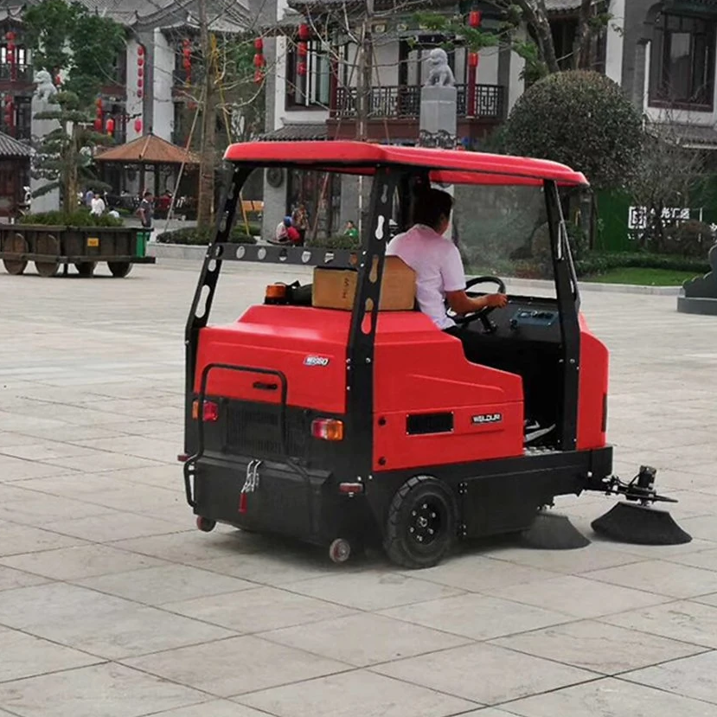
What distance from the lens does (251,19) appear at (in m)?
52.1

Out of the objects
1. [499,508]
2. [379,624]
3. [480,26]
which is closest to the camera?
[379,624]

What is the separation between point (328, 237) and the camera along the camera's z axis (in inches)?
1316

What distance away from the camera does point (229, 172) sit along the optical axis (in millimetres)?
8242

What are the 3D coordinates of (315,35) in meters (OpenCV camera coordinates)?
(-1.22, -9.07, 45.62)

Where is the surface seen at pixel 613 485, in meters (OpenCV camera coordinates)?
(1.30, 0.65, 8.26)

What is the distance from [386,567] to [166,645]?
157 cm

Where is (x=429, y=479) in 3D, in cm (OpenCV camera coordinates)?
(32, 54, 731)

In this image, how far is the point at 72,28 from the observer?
6905 centimetres

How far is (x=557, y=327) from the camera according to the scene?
8.15 meters

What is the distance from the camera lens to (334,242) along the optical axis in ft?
110

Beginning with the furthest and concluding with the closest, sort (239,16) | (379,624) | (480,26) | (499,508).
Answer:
1. (239,16)
2. (480,26)
3. (499,508)
4. (379,624)

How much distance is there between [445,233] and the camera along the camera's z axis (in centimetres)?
790

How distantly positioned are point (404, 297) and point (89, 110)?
48320mm

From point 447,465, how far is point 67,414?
4987mm

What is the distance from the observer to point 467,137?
43.6 metres

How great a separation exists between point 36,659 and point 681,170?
31461 mm

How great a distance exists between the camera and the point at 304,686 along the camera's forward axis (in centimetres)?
555

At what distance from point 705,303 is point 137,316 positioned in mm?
8877

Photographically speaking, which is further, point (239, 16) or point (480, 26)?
point (239, 16)

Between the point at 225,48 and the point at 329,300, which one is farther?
the point at 225,48

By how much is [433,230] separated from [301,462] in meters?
1.32
